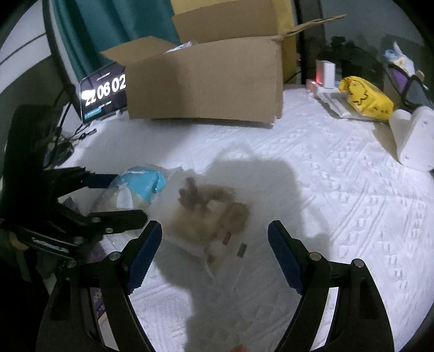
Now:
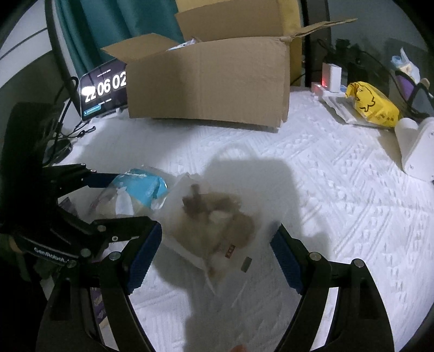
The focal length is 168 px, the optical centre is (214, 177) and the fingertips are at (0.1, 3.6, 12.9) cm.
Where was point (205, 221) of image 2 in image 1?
[202, 212]
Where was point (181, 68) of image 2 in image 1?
[178, 70]
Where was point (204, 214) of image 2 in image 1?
[200, 205]
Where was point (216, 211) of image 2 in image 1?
[212, 201]
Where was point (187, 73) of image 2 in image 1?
[183, 74]
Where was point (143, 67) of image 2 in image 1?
[142, 69]
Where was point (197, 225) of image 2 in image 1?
[194, 215]
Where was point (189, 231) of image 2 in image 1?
[186, 222]
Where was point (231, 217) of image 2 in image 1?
[227, 207]
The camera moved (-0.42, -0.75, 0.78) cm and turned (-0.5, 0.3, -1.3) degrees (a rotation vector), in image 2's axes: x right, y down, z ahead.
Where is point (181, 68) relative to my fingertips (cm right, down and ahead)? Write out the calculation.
In image 1: (178, 70)
Lens distortion: too large to triangulate
Depth ≈ 19.2 cm
Right of the camera ≈ -4.5 cm
Down from the camera ≈ -15.1 cm
From the fingertips = (right, down, depth) - fingertips = (-4.5, -15.1, 19.2) - (0.1, 3.6, 12.9) = (-4.6, -18.7, 6.3) cm
Would closing now pinch that exact spot? no
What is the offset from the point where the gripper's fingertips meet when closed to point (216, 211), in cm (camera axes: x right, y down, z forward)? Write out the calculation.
In image 1: (212, 201)
Lens distortion: small
Without the rotation = (212, 201) rotated by (0.5, -0.3, 1.3) degrees = (211, 199)
Disparity in y = 199 - 211 = -12 px
Pixels from centre = 199 - 177 = 22 px
Depth = (focal length · move down - pixels from centre · move ahead) / disparity = (168 · (-0.75) - 22 · 0.78) / (-12) = (-126 - 17.16) / (-12) = -143.16 / (-12) = 11.9 cm
Right of the camera = (x - centre x) · depth / focal length = (216 - 214) · 11.9 / 168 = 0.1 cm
Down from the camera = (y - centre y) · depth / focal length = (211 - 177) · 11.9 / 168 = 2.4 cm
From the fingertips = (right, down, depth) - fingertips = (0.1, 2.4, 11.9) - (0.1, 3.6, 12.9) = (0.0, -1.2, -1.0) cm
Would closing now pinch that exact spot? maybe
